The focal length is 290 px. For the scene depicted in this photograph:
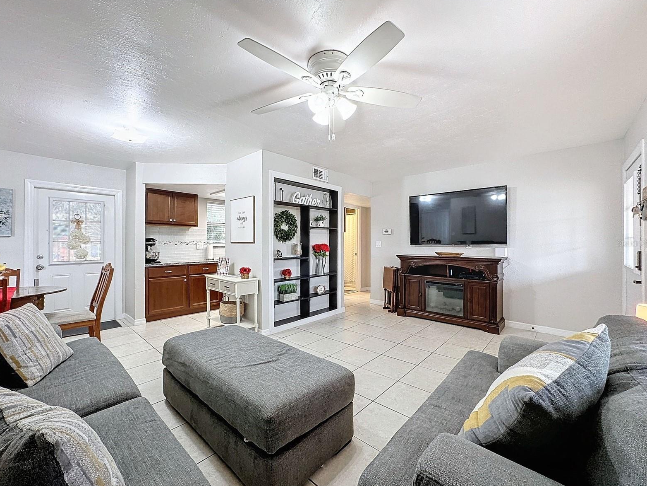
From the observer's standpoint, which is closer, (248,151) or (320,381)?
(320,381)

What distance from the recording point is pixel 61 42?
5.78 feet

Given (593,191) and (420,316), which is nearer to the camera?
(593,191)

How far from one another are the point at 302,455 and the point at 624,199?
14.5 ft

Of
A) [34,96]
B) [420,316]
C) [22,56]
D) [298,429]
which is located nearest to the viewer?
[298,429]

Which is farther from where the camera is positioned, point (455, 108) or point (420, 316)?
point (420, 316)

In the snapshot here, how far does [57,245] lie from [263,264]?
2978mm

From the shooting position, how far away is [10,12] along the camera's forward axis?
1.54 meters

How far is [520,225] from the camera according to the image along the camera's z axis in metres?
4.21

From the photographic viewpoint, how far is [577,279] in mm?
3777

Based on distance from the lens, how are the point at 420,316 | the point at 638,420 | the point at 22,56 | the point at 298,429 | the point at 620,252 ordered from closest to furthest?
1. the point at 638,420
2. the point at 298,429
3. the point at 22,56
4. the point at 620,252
5. the point at 420,316

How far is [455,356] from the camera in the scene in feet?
10.3

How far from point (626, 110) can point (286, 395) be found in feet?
12.4

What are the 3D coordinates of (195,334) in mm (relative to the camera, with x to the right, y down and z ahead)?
(-976, 690, 2235)

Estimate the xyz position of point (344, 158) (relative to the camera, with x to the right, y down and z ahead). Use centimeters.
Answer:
(31, -122, 427)

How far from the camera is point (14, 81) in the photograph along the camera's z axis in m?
2.16

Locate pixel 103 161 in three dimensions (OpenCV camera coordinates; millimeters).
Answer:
(-3151, -1170, 4220)

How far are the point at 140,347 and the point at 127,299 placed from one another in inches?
63.4

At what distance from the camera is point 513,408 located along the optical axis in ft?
2.70

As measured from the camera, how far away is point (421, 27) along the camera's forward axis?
1.64 m

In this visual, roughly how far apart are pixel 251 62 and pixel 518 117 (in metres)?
2.52

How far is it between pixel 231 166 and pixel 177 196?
137 cm

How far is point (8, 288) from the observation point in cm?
273
